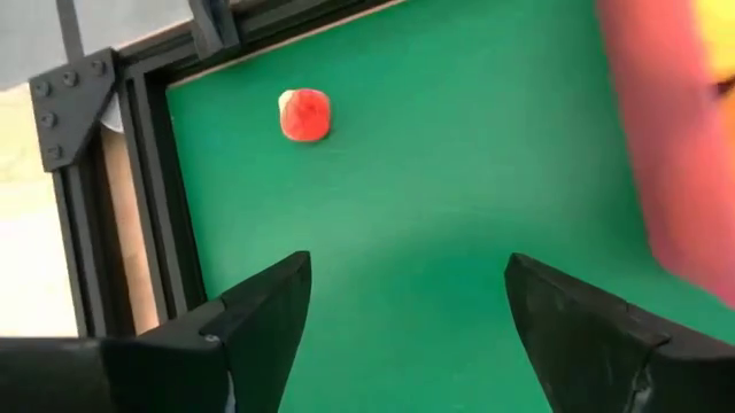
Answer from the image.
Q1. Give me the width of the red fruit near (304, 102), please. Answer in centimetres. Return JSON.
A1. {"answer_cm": 2.6}

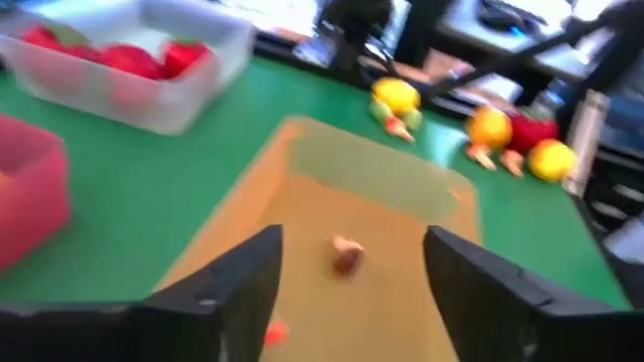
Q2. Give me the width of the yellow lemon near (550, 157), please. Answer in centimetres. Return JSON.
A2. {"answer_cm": 5.6}

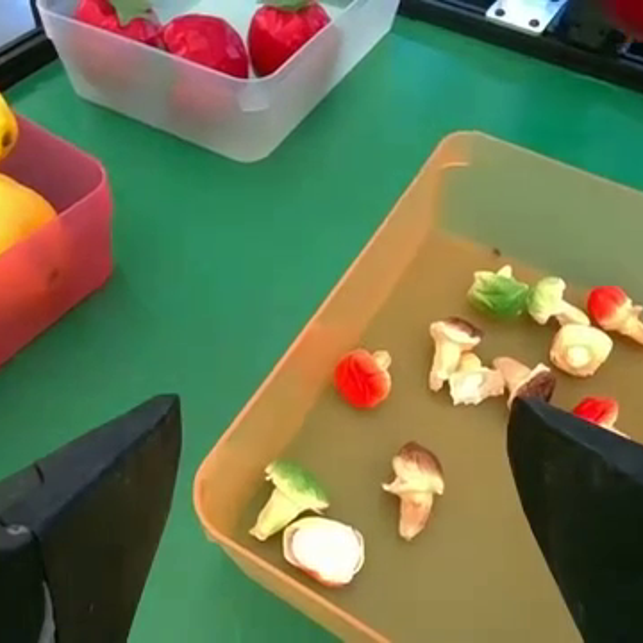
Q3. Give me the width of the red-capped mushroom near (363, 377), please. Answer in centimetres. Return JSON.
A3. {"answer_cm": 2.6}

